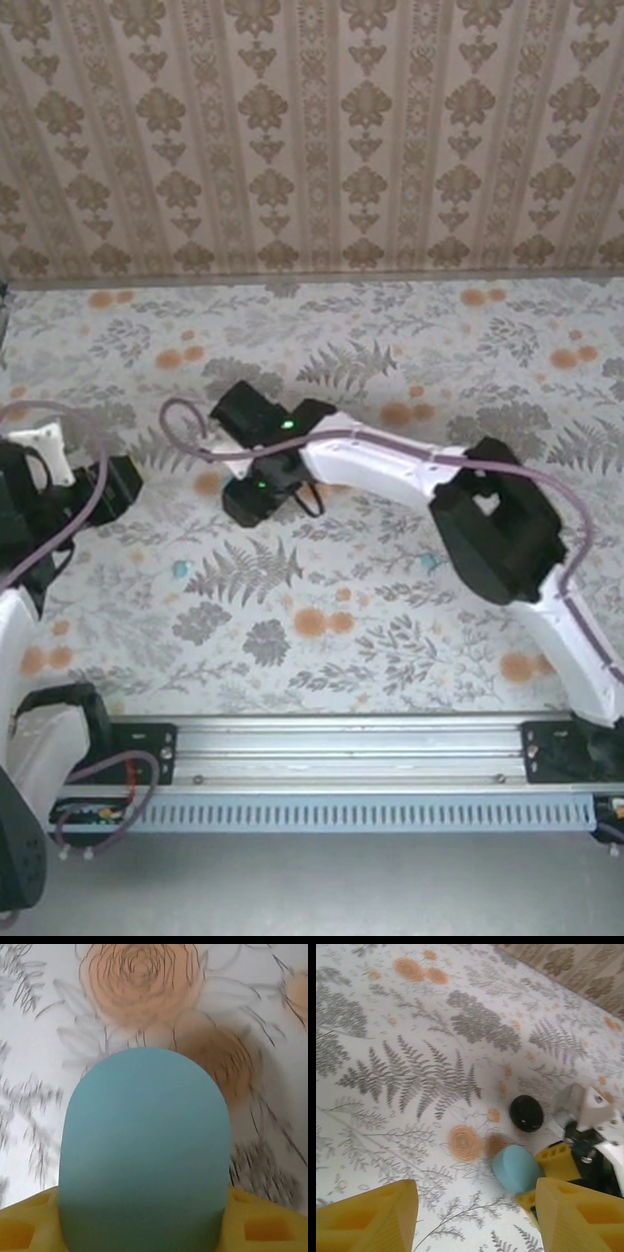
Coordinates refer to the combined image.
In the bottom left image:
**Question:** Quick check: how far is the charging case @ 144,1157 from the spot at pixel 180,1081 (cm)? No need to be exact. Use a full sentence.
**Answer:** Measured point to point, the charging case @ 144,1157 and the spot at pixel 180,1081 are 2 cm apart.

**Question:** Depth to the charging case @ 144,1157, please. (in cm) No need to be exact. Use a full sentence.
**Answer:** The z-distance from the camera to the charging case @ 144,1157 is 7 cm.

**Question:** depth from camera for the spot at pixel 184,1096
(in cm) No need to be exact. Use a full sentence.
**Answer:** Looking through the camera, the spot at pixel 184,1096 is about 7 cm away.

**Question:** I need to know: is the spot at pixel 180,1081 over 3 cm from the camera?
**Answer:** yes

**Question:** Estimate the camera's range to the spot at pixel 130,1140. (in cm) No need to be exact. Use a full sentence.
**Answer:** The distance from the camera to the spot at pixel 130,1140 comes out to 7 cm.

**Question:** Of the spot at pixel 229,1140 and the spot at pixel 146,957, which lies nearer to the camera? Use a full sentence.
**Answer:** In this photo, of the spot at pixel 229,1140 and the spot at pixel 146,957, the one closer to the camera is the spot at pixel 229,1140.

